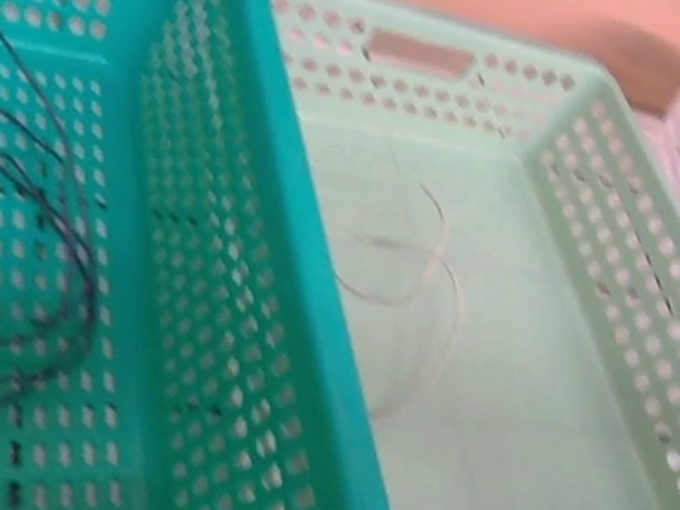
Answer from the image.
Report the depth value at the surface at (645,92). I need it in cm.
about 67.8 cm

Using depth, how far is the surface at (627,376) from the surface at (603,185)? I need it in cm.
about 11.6 cm

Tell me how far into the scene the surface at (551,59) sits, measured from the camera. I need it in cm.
about 44.3 cm

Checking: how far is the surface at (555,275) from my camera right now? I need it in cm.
about 45.4 cm

